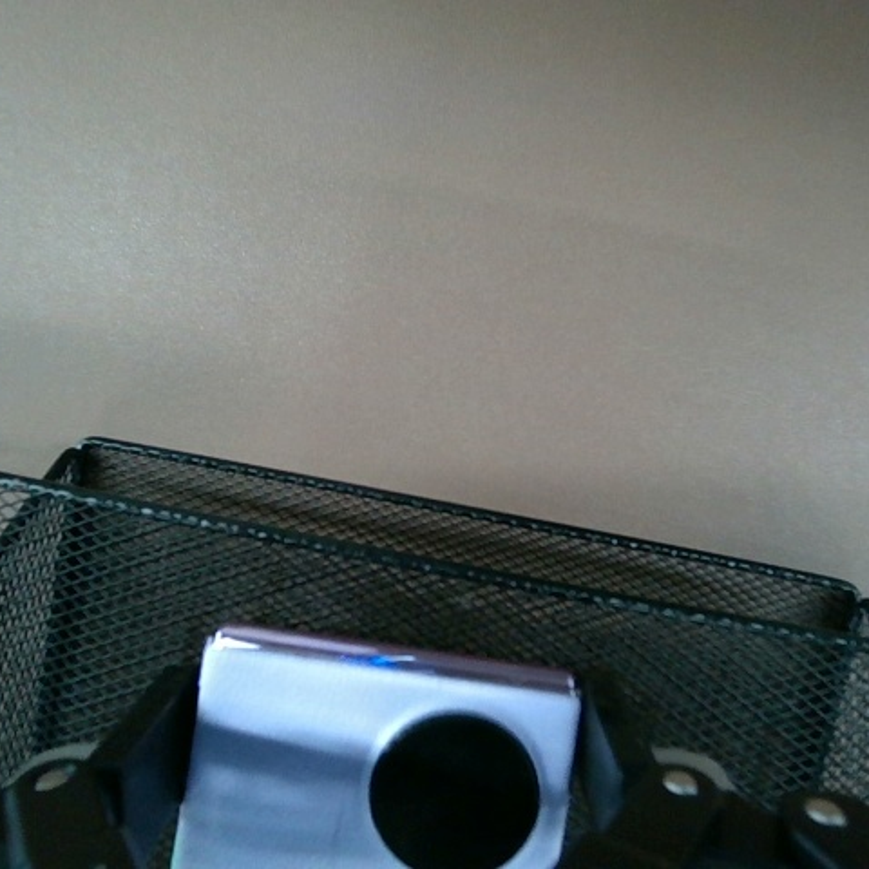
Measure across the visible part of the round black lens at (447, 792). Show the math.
Physical size ≈ 3.2 cm
Edges: (370, 792), (538, 792)
Apparent size = 538 - 370 = 168 px
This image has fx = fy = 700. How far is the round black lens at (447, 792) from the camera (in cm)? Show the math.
Depth = focal length · physical size / apparent size = 700 · 3.2 / 168 = 13.3 cm
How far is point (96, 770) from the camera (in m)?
0.112
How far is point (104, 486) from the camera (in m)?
0.212
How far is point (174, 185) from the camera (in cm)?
20.8
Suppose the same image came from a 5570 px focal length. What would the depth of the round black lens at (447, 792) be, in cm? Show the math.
Depth = focal length · physical size / apparent size = 5570 · 3.2 / 168 = 106.1 cm
